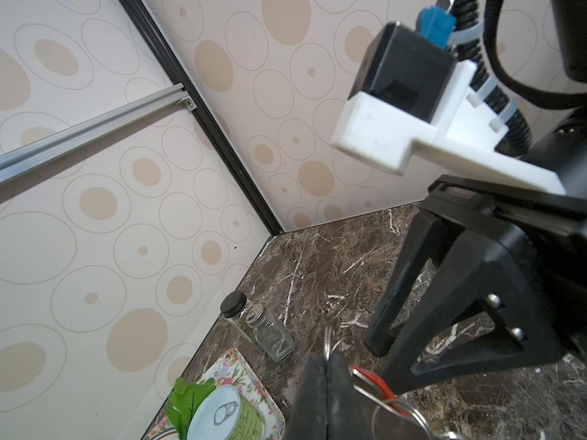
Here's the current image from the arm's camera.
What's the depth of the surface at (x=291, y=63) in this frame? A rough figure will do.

58 centimetres

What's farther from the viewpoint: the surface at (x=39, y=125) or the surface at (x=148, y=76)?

the surface at (x=148, y=76)

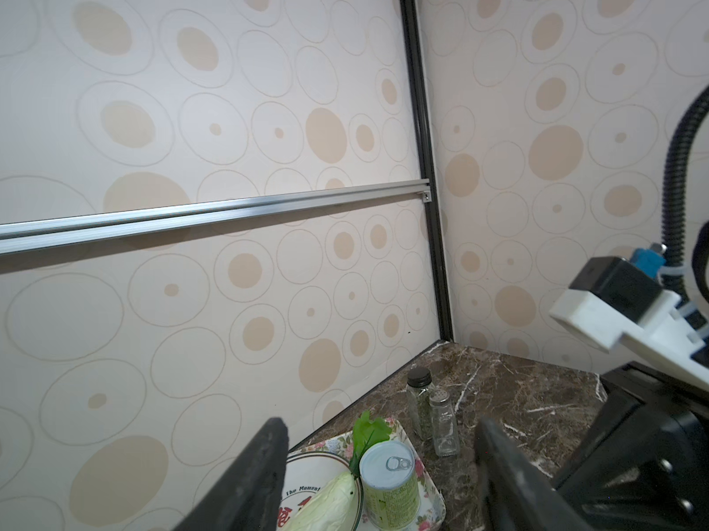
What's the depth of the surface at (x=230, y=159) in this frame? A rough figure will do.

53 centimetres

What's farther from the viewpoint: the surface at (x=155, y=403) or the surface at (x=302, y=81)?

the surface at (x=302, y=81)

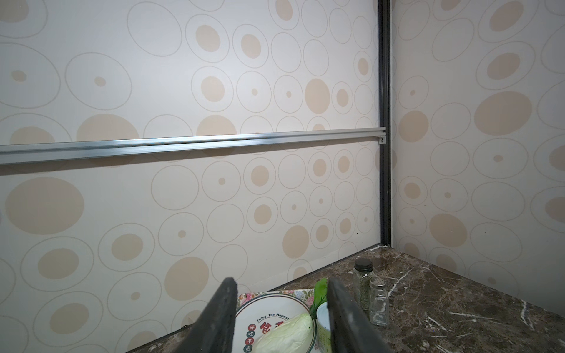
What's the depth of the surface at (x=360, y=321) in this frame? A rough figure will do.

7 centimetres

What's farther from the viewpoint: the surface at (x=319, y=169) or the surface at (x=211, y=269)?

the surface at (x=319, y=169)

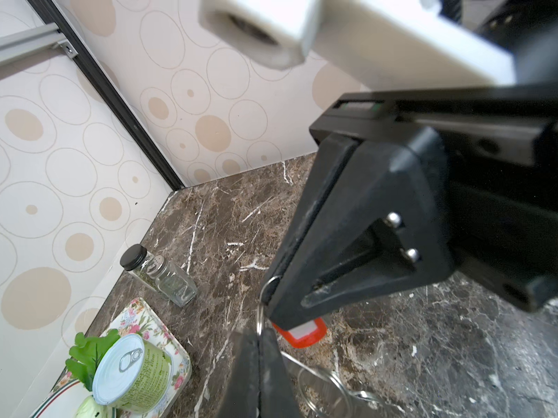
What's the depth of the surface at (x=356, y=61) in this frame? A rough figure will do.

9 centimetres

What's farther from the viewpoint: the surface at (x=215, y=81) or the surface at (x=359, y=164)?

the surface at (x=215, y=81)

